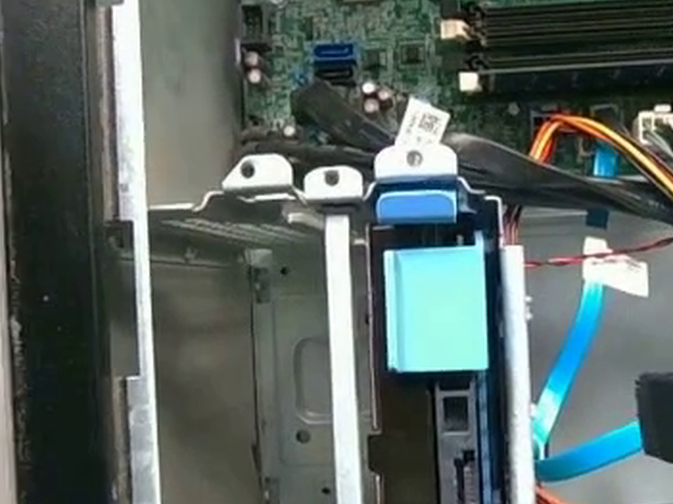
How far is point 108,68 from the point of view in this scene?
16.3 cm

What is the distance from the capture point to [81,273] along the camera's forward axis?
0.509 ft

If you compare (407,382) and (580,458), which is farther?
(580,458)

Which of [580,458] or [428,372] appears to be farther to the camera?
[580,458]

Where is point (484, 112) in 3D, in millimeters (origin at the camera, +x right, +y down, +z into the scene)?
(58, -55, 297)

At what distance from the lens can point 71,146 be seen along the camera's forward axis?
157 mm

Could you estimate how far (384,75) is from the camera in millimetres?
306

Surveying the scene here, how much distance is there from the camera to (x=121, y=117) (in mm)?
162

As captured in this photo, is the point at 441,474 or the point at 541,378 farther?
the point at 541,378

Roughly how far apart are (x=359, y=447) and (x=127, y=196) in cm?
7.2

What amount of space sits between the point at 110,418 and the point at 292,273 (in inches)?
6.78

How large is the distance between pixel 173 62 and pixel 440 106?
0.106 metres

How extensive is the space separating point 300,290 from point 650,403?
167 mm

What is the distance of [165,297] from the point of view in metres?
0.234

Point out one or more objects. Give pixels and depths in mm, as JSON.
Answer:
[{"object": "grey metal drive cage", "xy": [263, 393], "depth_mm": 324}, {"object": "disk", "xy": [436, 451], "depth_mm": 164}]

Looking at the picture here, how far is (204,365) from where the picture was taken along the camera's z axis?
10.32 inches

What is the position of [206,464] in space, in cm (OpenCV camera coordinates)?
(-4.2, 7.0, 25.2)

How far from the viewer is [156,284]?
228 mm
